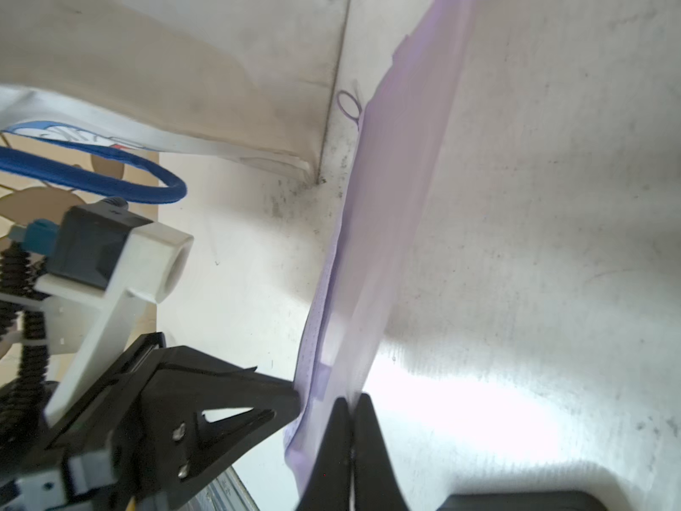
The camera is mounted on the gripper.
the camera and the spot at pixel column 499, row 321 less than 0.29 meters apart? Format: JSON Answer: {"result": true}
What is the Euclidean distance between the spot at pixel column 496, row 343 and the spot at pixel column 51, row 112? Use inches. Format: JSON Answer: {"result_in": 10.7}
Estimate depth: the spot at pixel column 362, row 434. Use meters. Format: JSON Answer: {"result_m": 0.077}
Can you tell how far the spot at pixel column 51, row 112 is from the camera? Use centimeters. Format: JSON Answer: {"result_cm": 16.0}
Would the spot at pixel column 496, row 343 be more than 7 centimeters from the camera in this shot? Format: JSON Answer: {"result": true}
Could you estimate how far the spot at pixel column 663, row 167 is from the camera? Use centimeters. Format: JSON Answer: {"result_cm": 11.0}
